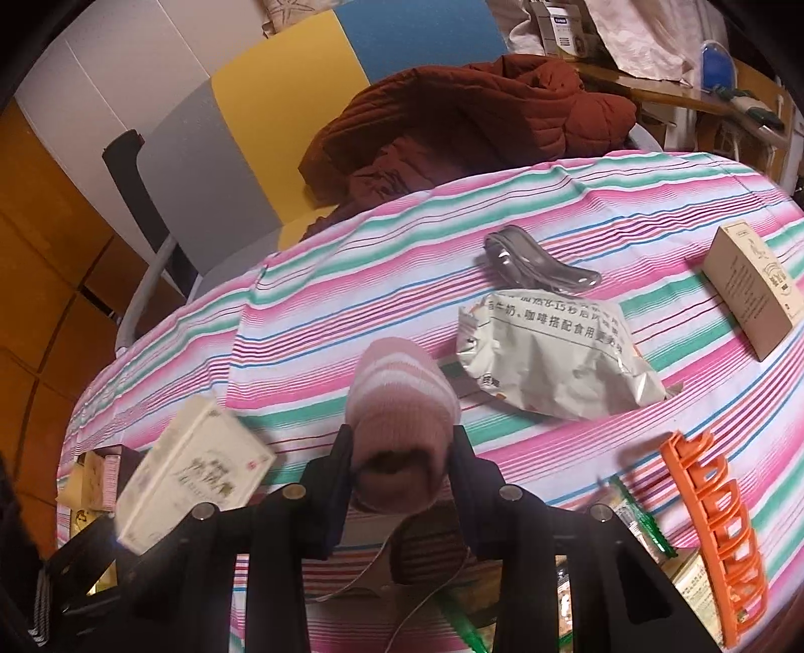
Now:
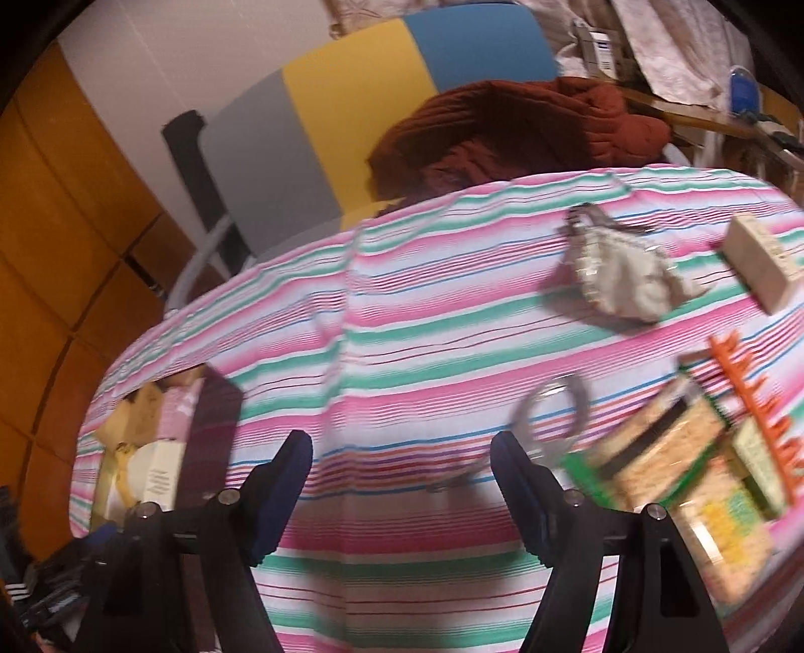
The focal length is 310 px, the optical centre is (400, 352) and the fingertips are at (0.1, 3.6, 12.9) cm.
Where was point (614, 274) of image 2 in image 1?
[524, 365]
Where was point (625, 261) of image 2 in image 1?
[539, 351]
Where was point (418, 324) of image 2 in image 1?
[296, 407]
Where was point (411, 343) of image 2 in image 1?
[286, 433]
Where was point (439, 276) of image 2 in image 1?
[327, 338]
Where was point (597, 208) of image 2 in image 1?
[524, 230]
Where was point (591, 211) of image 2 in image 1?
[512, 236]
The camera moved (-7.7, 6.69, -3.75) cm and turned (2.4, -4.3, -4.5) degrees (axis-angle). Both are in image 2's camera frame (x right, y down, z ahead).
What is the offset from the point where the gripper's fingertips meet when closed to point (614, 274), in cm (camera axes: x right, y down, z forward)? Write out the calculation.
Match in image 1: (524, 365)
Lens distortion: too large to triangulate
Depth by eye: about 16.4 cm
Right of the camera: about 14.2 cm
Down from the camera: about -5.2 cm
From the fingertips = (right, down, depth) - fingertips = (14.2, -5.2, 16.4) - (0.1, 3.6, 12.9) = (14.1, -8.8, 3.5) cm
Would closing now pinch that exact spot? no
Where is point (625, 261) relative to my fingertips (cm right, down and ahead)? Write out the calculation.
Match in image 1: (539, 351)
Lens distortion: too large to triangulate
Depth by eye: about 15.4 cm
Right of the camera: about 14.5 cm
Down from the camera: about -5.8 cm
From the fingertips = (right, down, depth) - fingertips = (14.5, -5.8, 15.4) - (0.1, 3.6, 12.9) = (14.4, -9.4, 2.5) cm
Would closing now pinch that exact spot? no
